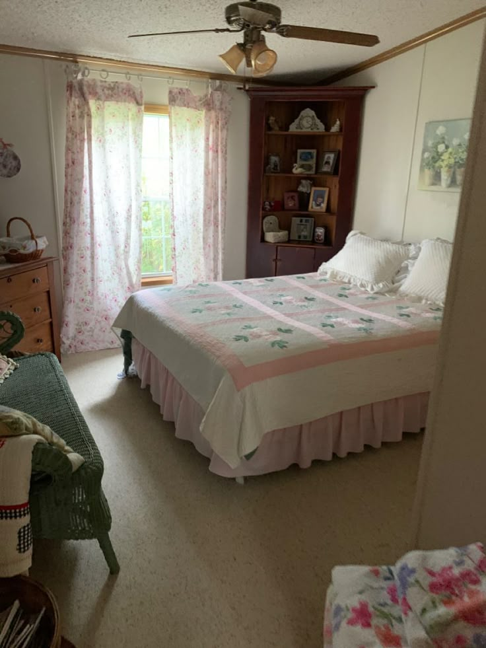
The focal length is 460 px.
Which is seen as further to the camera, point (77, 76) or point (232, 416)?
point (77, 76)

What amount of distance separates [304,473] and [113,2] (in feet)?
8.87

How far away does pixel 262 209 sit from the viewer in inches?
173

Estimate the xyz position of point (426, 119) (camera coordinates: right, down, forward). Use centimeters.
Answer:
(131, -146, 331)

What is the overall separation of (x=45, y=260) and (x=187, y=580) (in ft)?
7.91

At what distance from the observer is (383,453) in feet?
8.32

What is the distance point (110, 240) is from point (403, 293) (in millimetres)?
2401

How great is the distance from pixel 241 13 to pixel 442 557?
2.34m

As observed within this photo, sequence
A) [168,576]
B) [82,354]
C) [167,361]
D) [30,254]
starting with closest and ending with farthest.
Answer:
[168,576] < [167,361] < [30,254] < [82,354]

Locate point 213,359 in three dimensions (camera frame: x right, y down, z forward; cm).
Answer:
(-14, 16, 218)

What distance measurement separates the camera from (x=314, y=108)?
4.44 metres

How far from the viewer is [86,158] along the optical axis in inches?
145

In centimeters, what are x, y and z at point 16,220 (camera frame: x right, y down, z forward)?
(-179, -81, 367)

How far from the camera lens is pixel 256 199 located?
4.36 metres

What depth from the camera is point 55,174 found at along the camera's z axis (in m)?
3.71

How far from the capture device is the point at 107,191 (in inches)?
150

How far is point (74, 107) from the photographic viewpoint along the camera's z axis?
11.7 feet

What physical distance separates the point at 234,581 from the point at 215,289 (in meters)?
1.91

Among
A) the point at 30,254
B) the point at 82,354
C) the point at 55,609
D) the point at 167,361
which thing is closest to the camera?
the point at 55,609

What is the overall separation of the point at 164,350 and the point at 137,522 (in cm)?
93

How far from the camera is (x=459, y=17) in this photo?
2.79 metres

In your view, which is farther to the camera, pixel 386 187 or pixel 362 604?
pixel 386 187

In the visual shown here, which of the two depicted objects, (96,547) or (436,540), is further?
(96,547)
